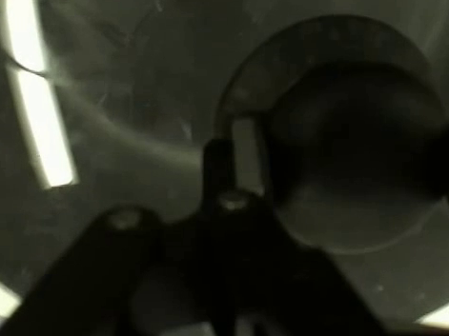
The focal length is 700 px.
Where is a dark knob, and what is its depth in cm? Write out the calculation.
Position in the image: (356, 168)
Edge pixels: (356, 61), (356, 252)
Span in the image = 252 - 61 = 191 px
Physical span: about 4.5 cm
Distance = focal length * physical span / span in the image = 700 * 4.5 / 191 = 16.5 cm
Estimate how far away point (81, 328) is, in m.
0.093
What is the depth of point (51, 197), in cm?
19.8
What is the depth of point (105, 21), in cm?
19.2
